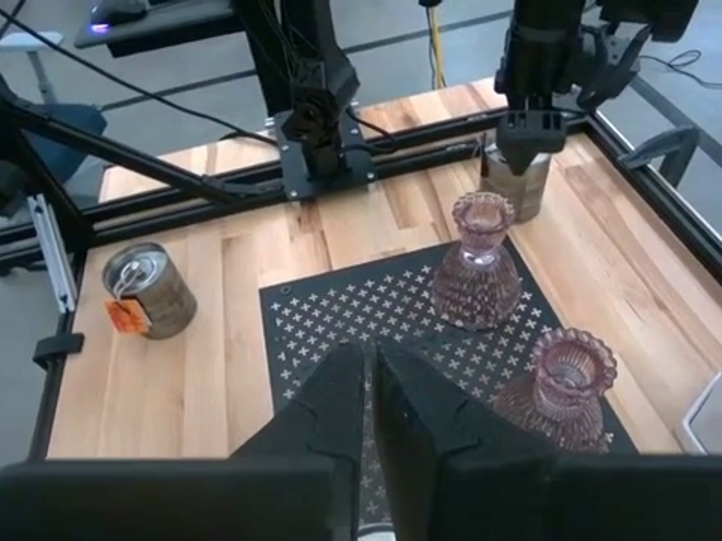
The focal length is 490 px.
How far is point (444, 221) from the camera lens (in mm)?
630

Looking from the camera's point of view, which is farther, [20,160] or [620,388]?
[20,160]

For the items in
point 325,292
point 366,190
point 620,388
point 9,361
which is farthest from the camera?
point 9,361

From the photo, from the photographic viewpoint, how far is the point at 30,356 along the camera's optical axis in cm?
159.5

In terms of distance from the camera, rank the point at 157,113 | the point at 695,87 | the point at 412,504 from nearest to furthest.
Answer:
the point at 412,504, the point at 695,87, the point at 157,113

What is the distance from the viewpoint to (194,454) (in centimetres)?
46.9

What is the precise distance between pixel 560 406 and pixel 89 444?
0.459 meters

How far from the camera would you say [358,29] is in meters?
2.774

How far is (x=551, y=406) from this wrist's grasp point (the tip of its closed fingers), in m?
0.203

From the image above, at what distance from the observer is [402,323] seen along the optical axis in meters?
0.382

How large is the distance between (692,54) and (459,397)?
2.825 meters

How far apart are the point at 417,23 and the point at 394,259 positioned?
2682 millimetres

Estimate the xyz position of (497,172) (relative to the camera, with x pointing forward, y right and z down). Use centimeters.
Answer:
(57.0, 15.3, -11.2)

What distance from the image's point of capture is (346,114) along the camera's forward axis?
76.1 centimetres

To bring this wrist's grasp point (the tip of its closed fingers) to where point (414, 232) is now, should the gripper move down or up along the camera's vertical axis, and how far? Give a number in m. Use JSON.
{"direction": "up", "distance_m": 0.067}

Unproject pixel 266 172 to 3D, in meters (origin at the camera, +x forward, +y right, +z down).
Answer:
(0.714, -0.140, -0.146)

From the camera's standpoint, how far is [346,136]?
2.360 feet

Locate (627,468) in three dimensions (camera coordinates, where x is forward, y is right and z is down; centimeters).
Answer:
(3.7, 2.0, 1.5)

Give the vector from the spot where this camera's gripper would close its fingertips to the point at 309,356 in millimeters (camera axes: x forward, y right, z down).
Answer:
(261, -42, 47)

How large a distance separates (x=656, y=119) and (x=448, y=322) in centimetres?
208.8

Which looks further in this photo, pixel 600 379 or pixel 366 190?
pixel 366 190

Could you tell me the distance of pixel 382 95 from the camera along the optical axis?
7.570ft

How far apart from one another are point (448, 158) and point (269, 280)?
305 millimetres

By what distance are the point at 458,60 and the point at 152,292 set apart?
2331 millimetres

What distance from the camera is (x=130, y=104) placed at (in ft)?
8.109

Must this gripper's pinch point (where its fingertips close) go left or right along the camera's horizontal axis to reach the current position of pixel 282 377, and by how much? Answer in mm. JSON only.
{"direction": "left", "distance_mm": 61}
